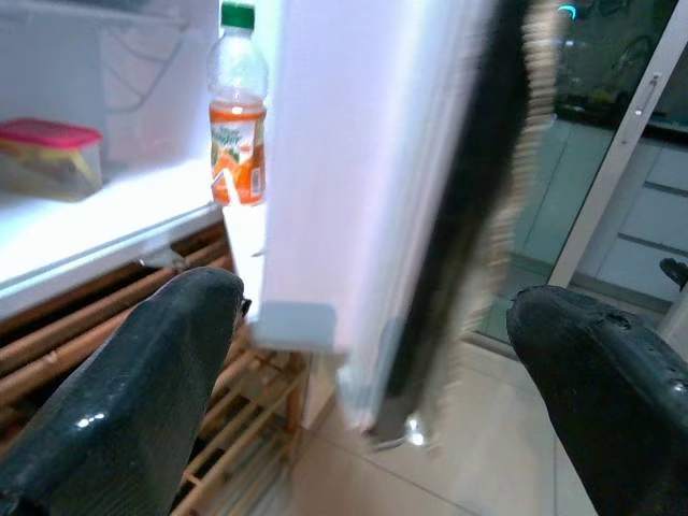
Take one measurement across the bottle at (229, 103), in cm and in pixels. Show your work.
Physical span ≈ 4.9 cm
Opposite edges: (211, 103), (262, 103)
Apparent span = 262 - 211 = 51 px
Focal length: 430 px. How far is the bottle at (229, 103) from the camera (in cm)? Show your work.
Depth = focal length · physical span / apparent span = 430 · 4.9 / 51 = 41.3 cm
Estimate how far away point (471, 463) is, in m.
0.982
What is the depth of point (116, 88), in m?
0.512
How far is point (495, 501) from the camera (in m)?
0.914
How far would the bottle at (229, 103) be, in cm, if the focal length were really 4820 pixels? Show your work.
Depth = focal length · physical span / apparent span = 4820 · 4.9 / 51 = 463.1 cm
